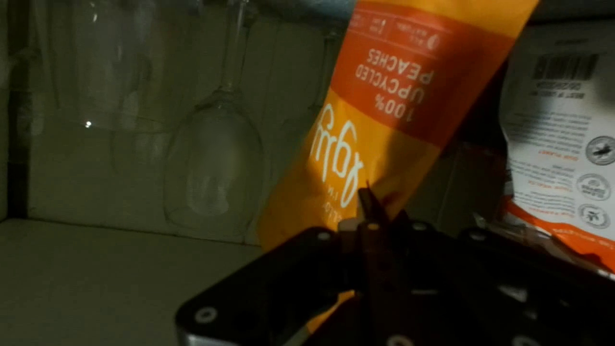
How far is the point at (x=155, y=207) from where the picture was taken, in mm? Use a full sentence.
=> Along the camera's viewing axis, the point at (x=155, y=207) is 405 millimeters out.
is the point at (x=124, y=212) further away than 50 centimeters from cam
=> No
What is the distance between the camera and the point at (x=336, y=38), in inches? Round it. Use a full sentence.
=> Looking through the camera, the point at (x=336, y=38) is about 15 inches away.
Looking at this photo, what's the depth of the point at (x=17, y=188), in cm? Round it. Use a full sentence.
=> From where the picture was taken, the point at (x=17, y=188) is about 39 centimeters away.
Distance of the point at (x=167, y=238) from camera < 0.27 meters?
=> No
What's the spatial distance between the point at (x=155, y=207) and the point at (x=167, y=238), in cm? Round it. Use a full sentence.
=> The Euclidean distance from the point at (x=155, y=207) to the point at (x=167, y=238) measures 4 centimeters.
